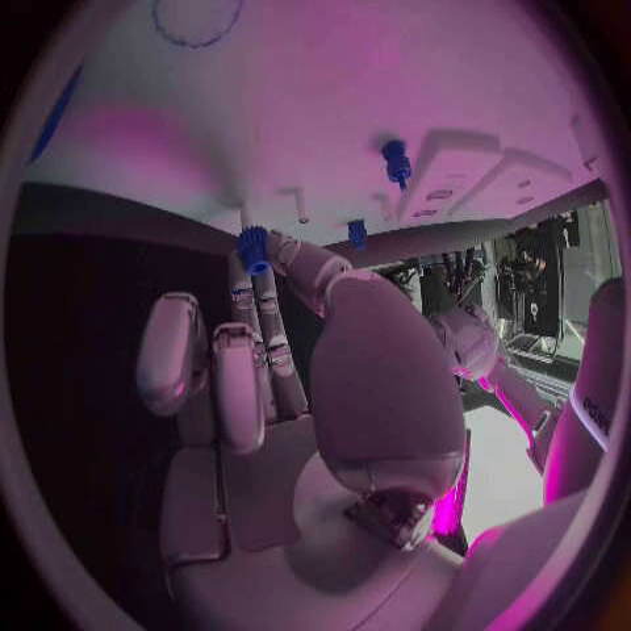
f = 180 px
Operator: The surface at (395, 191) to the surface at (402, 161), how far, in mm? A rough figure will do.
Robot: ~58 mm
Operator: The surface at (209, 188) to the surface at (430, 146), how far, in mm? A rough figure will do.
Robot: ~137 mm
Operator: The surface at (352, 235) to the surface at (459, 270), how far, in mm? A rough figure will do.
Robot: ~704 mm
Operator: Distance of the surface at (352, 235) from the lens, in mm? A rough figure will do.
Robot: ~187 mm
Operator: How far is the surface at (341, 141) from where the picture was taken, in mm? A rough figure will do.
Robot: ~78 mm
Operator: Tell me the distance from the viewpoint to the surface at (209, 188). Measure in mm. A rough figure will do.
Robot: ~94 mm
